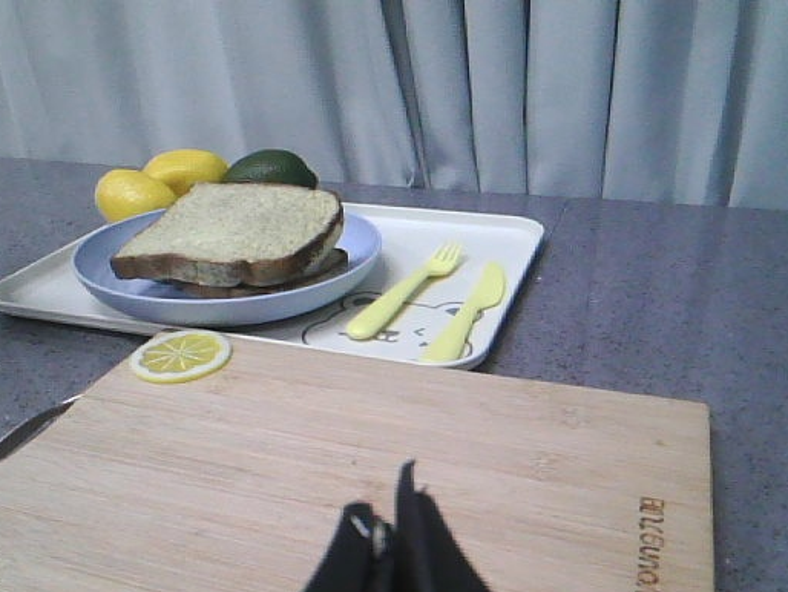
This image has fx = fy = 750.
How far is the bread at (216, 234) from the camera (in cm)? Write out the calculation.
Actual span ≈ 14.2 cm
Edge pixels: (139, 233), (340, 237)
Span in pixels = √((340 − 139)² + (237 − 233)²) = 201 px
Distance from the camera = focal length × actual span ÷ span in pixels = 750 × 14.2 ÷ 201 = 53.0 cm
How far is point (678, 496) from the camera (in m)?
0.327
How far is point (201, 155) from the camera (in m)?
0.688
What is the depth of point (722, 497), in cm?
35.0
